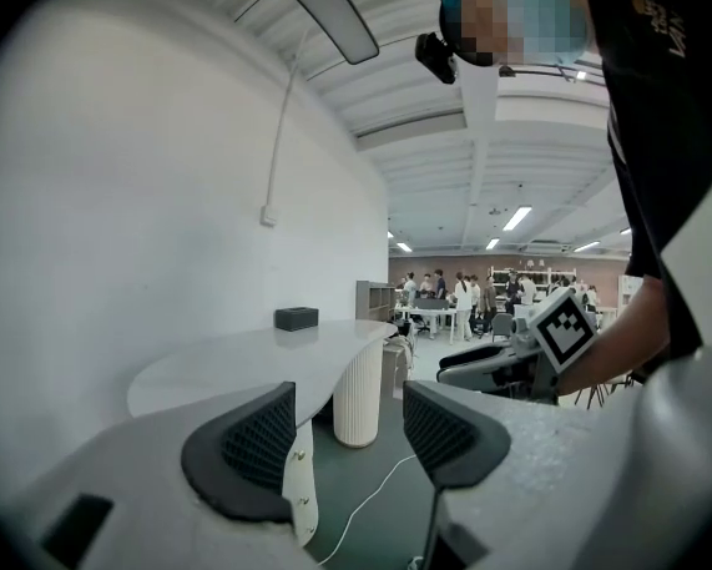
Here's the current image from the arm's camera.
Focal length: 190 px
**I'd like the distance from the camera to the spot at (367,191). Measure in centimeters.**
Depth: 209.4 cm.

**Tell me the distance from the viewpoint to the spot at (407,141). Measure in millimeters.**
1671 mm or so.

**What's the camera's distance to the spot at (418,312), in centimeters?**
The spot at (418,312) sits about 435.3 cm away.

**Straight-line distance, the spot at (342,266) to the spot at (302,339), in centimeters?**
About 93.4 cm apart.

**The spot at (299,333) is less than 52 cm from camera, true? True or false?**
False

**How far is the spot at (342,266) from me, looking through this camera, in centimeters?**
I'd say 160.6 cm.

